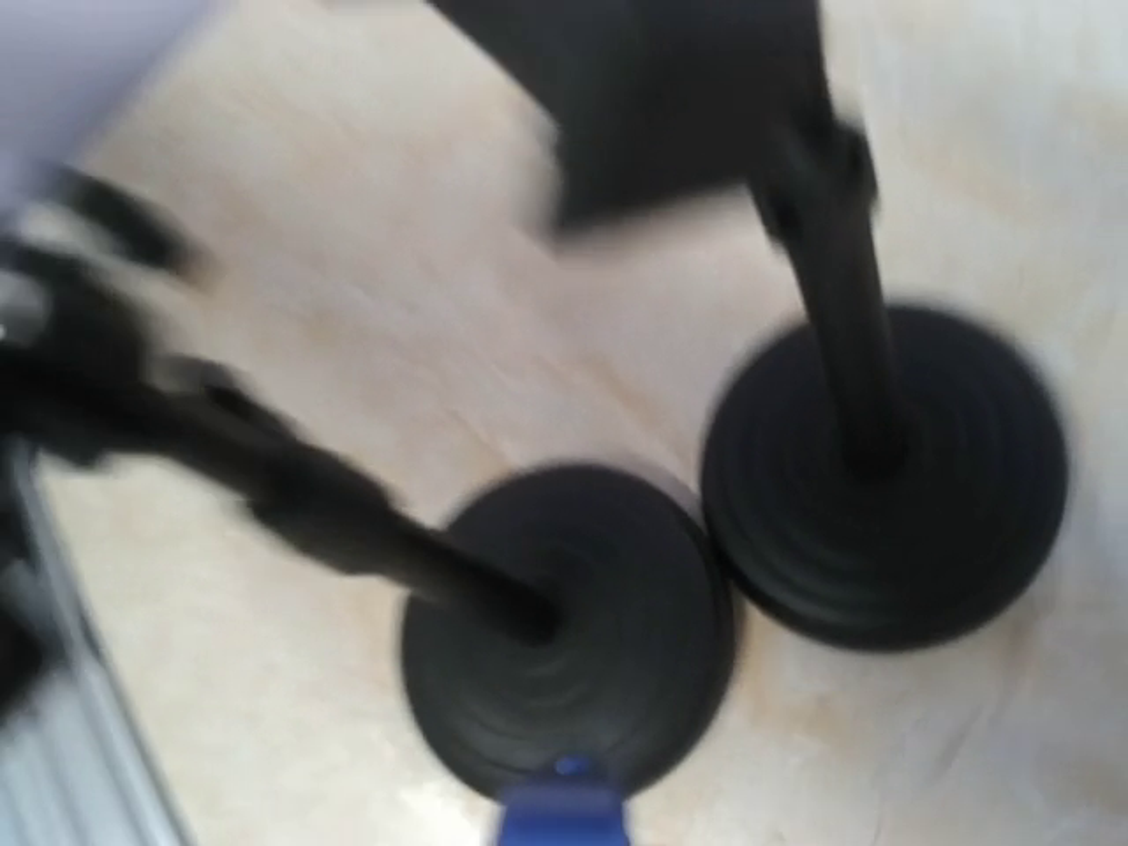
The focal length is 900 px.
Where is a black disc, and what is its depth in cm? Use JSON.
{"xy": [903, 563], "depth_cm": 24.3}
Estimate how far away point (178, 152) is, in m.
0.519
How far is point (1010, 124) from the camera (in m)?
0.304
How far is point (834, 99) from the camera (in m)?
0.340
